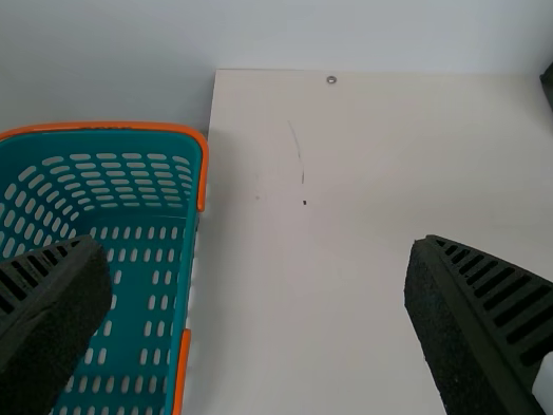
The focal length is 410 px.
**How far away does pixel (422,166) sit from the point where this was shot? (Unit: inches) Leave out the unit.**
21

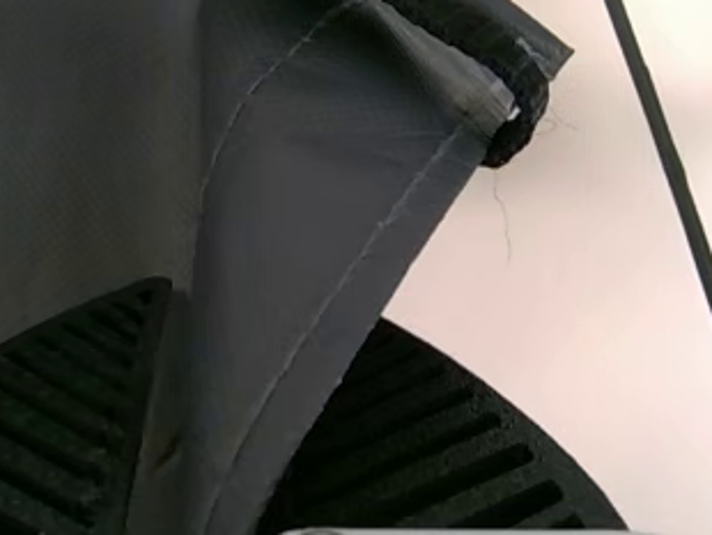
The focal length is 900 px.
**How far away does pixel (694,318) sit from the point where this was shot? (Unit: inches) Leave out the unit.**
22

